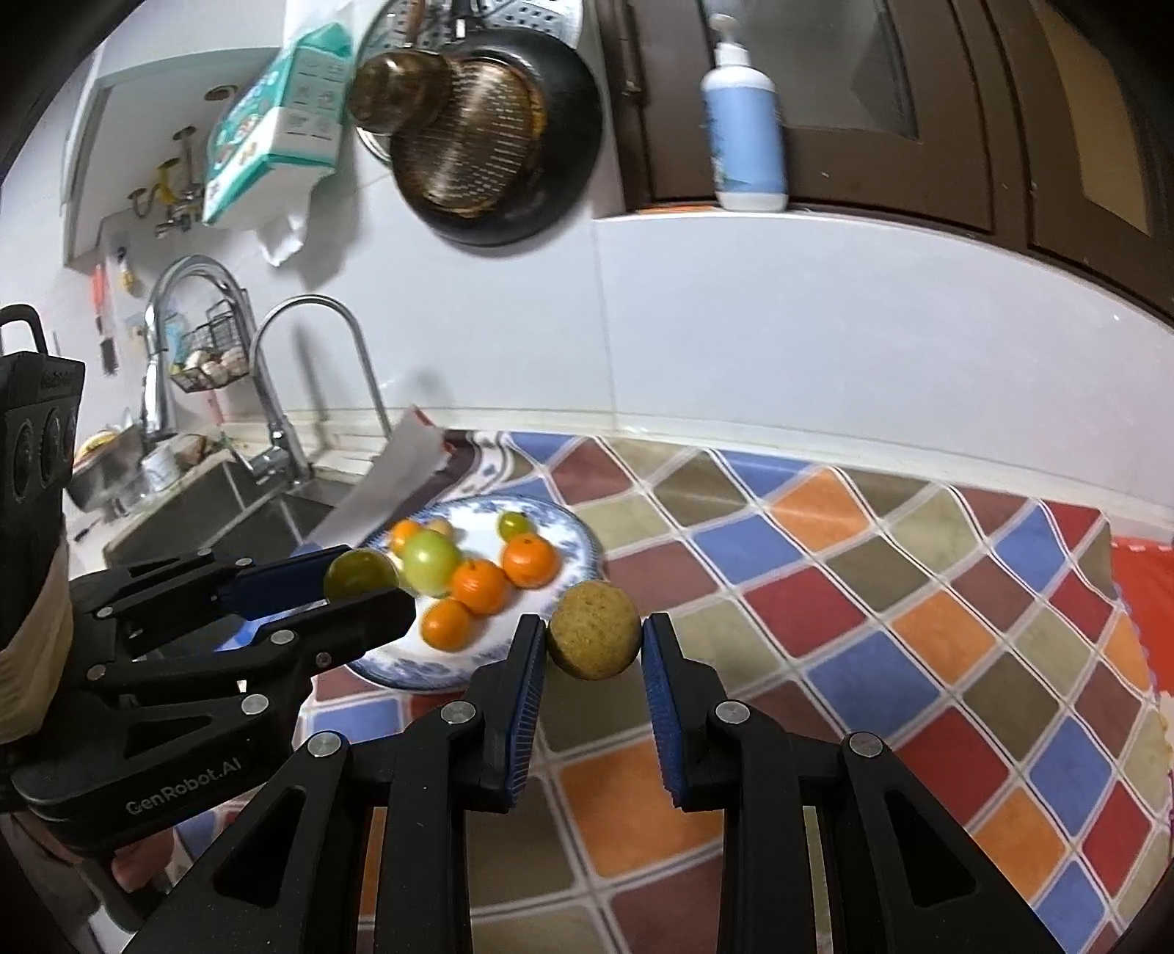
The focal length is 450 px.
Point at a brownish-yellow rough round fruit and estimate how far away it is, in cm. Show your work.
Position in the image: (593, 630)
Edge pixels: (594, 580), (594, 681)
Span in the image = 681 - 580 = 101 px
Actual span: about 2.7 cm
Distance = focal length * actual span / span in the image = 450 * 2.7 / 101 = 12.0 cm
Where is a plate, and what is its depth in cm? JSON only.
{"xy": [580, 540], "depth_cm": 35.0}
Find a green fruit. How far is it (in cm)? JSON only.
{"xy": [359, 573], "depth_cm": 14.0}
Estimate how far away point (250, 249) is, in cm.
49.4
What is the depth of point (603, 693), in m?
0.245
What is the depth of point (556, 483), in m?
0.450
